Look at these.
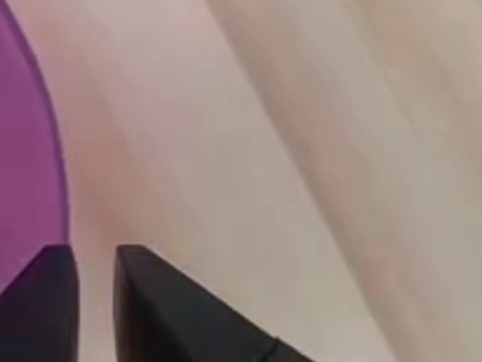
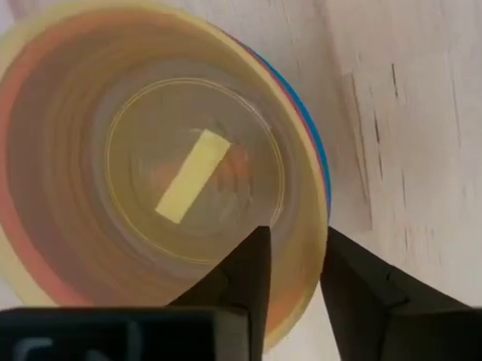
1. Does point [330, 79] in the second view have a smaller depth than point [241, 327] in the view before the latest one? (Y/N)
N.
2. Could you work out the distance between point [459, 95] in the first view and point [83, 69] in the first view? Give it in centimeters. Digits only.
6.7
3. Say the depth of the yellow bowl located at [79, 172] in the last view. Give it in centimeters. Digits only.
13.9
